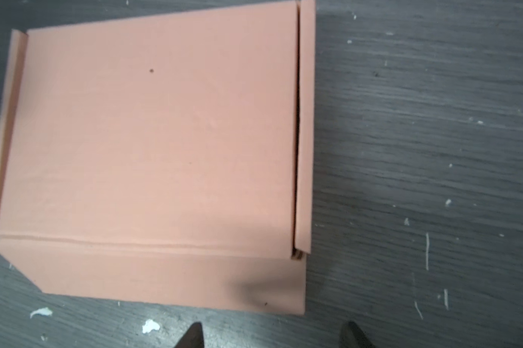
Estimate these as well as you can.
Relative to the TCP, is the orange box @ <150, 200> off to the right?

no

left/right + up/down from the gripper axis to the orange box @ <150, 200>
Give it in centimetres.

It's 5.1 cm to the left and 3.5 cm up in the gripper's frame.

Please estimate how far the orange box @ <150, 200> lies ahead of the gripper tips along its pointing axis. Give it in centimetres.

Still 3.3 cm.

